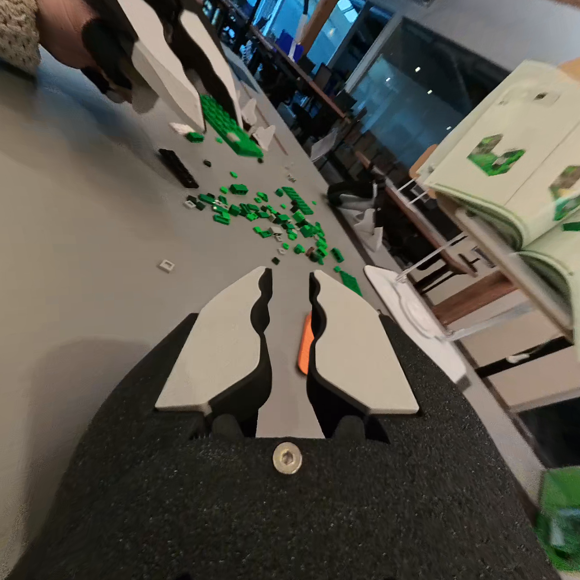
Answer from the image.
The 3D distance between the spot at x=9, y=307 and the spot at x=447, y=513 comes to 17 cm.
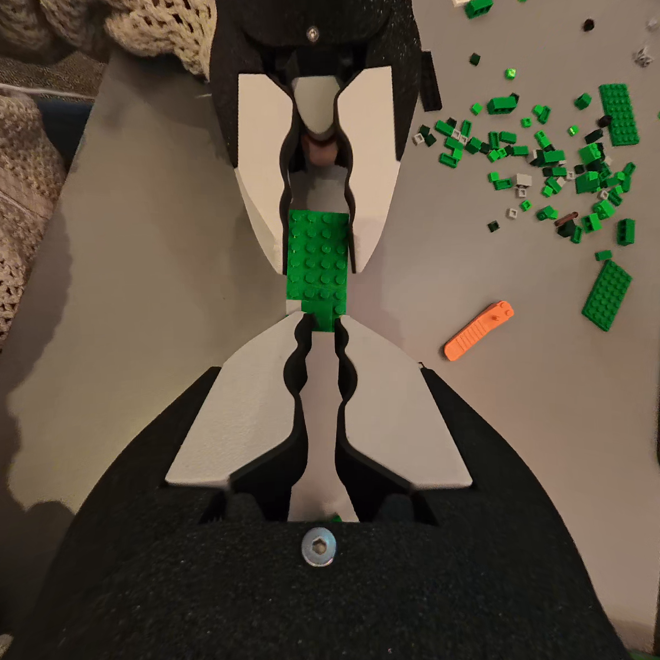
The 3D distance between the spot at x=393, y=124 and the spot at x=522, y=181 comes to 20 cm.
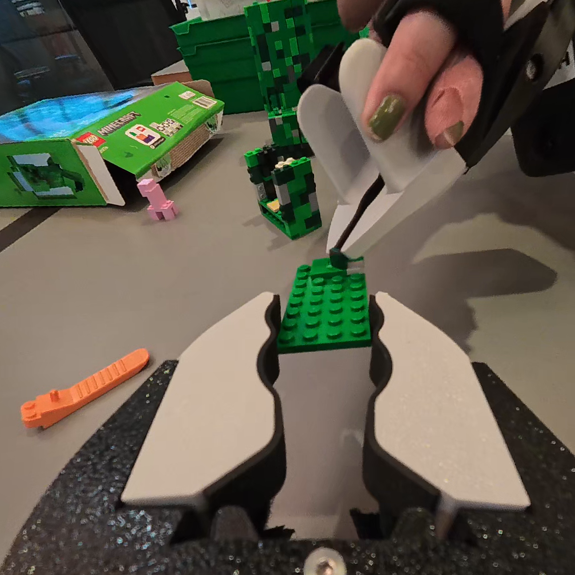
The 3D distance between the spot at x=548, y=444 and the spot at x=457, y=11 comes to 12 cm.
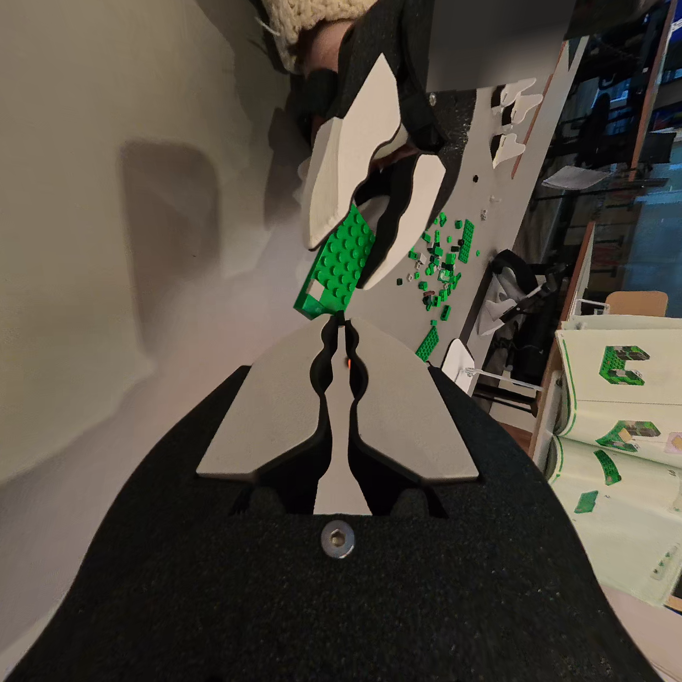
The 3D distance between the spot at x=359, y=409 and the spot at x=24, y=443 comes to 18 cm.
